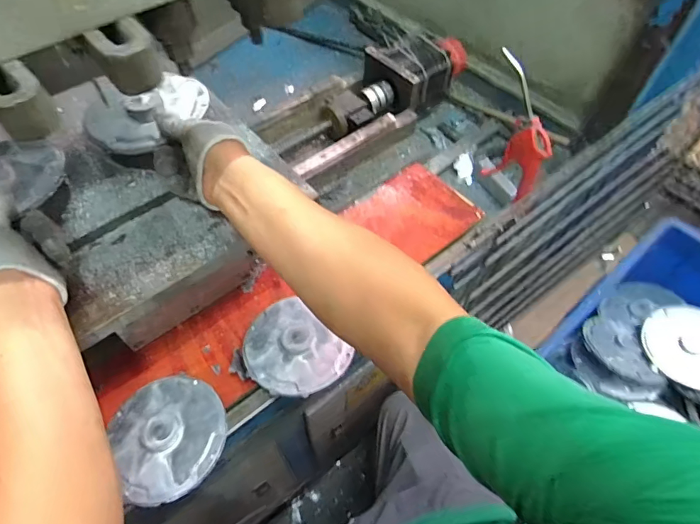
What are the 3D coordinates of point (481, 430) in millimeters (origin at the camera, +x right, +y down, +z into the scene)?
(82, 105, 287)

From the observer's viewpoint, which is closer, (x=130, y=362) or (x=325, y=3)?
(x=130, y=362)

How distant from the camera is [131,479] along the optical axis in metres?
0.48

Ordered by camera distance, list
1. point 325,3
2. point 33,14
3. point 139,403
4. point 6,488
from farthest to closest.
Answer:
point 325,3
point 139,403
point 6,488
point 33,14

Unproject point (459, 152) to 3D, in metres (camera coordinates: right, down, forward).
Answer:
(0.193, -0.194, 0.814)

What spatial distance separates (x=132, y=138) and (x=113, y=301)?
0.18 m

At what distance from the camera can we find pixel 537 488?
0.841ft

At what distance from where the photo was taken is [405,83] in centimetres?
75.4

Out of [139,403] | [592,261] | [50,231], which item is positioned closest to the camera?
[50,231]

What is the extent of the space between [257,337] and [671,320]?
70.9 cm

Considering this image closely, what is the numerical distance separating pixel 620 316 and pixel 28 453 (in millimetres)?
960

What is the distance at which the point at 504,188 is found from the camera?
78.3cm

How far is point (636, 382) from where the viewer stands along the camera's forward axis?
0.77 meters

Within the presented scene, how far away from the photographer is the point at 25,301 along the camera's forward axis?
34.5 centimetres

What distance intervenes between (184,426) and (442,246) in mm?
426

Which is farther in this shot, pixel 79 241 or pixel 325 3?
pixel 325 3

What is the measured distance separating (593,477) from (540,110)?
0.80 metres

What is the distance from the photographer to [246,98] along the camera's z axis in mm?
937

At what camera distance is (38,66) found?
26.9cm

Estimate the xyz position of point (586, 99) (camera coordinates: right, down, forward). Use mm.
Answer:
(399, -276, 790)

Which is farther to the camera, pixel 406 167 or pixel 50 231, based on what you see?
pixel 406 167

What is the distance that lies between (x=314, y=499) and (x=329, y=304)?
103.2 cm

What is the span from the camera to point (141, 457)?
490 mm
